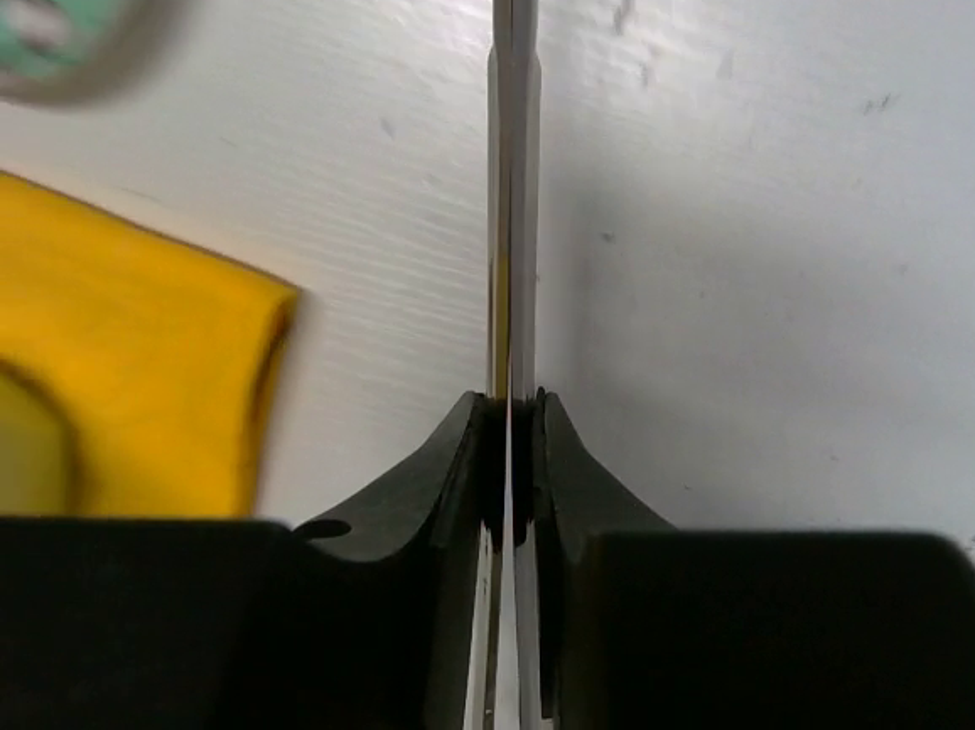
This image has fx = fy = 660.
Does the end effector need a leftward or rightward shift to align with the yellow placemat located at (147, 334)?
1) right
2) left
2
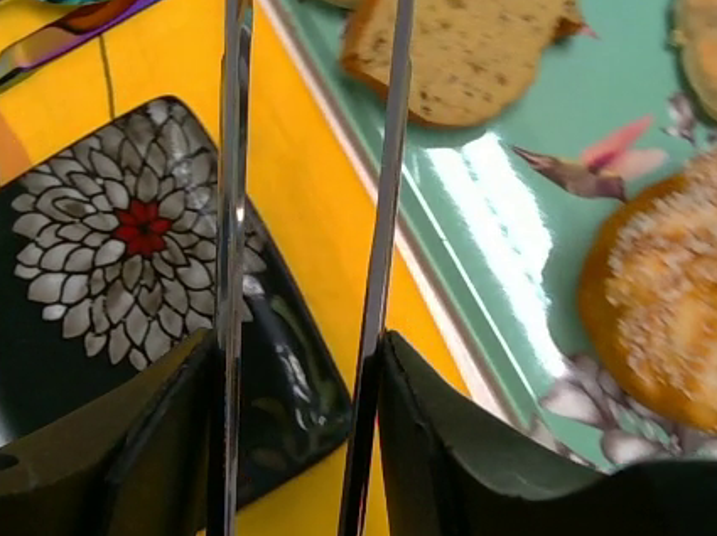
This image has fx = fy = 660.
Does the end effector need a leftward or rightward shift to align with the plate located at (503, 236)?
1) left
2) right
2
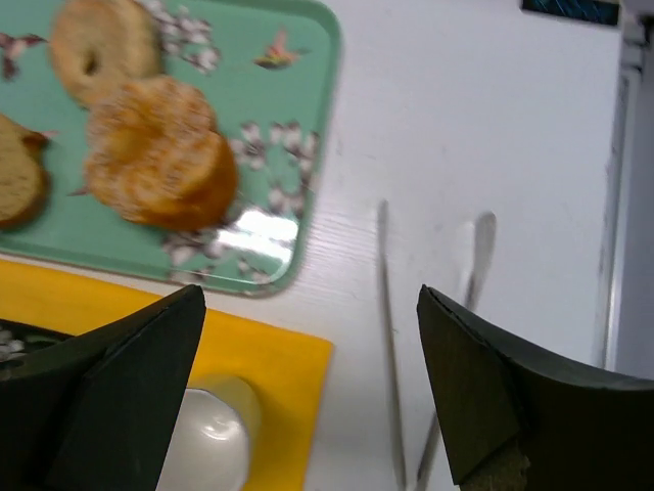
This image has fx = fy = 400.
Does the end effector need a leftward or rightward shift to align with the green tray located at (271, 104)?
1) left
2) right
1
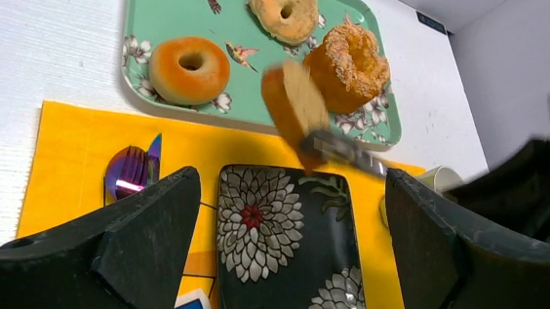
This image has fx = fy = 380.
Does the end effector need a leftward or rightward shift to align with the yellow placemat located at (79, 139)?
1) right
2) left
2
